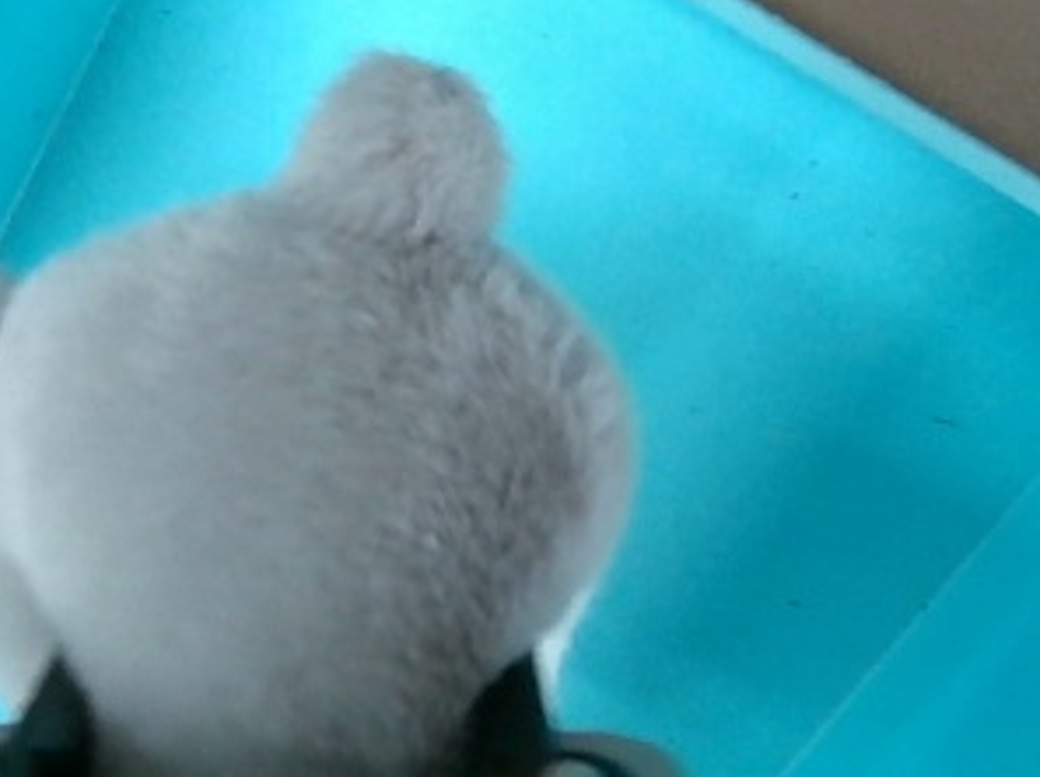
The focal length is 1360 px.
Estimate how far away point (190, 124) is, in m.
0.297
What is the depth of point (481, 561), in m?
0.132
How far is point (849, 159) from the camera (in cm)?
27.4
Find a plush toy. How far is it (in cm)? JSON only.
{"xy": [292, 463], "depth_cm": 13.2}
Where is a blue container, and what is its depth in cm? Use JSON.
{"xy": [1024, 544], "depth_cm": 27.9}
